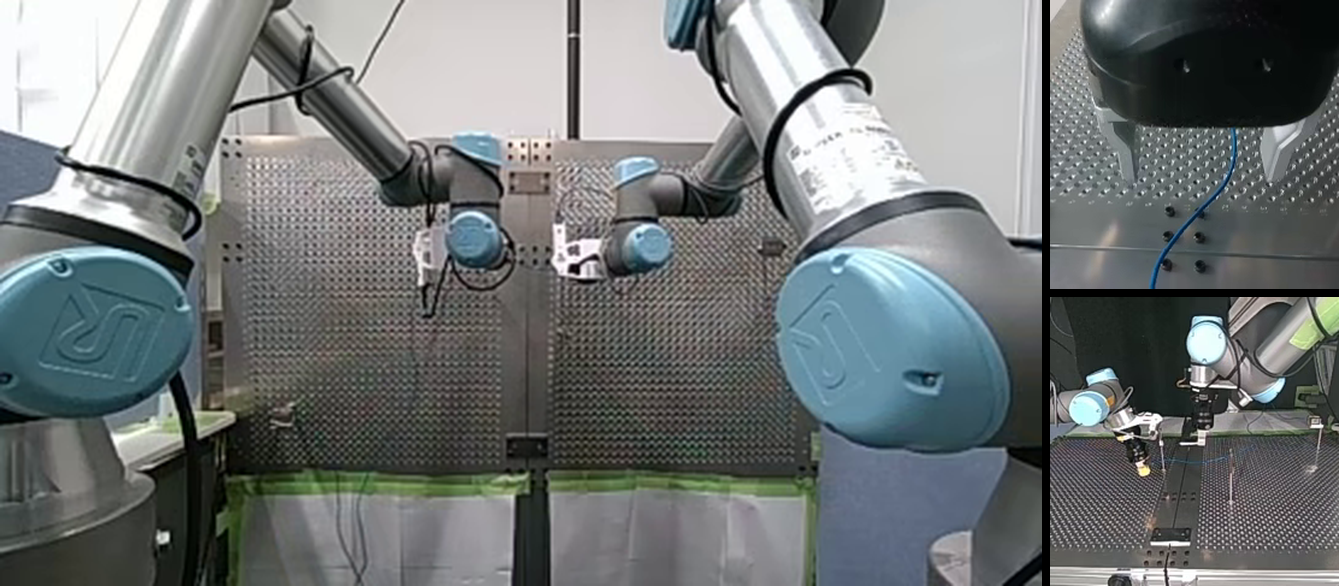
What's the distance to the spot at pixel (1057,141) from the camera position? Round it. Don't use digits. eighteen inches
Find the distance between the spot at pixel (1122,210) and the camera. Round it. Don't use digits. fifteen inches
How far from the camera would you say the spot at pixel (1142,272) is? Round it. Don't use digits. thirteen inches
